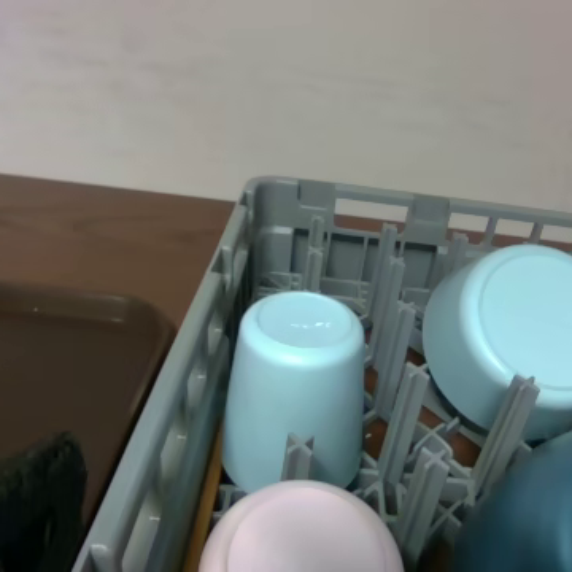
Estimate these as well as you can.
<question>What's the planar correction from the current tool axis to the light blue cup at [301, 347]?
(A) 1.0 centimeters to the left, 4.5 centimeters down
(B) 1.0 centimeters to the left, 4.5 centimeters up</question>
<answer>(A) 1.0 centimeters to the left, 4.5 centimeters down</answer>
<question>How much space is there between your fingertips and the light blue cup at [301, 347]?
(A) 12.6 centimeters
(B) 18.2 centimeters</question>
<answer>(A) 12.6 centimeters</answer>
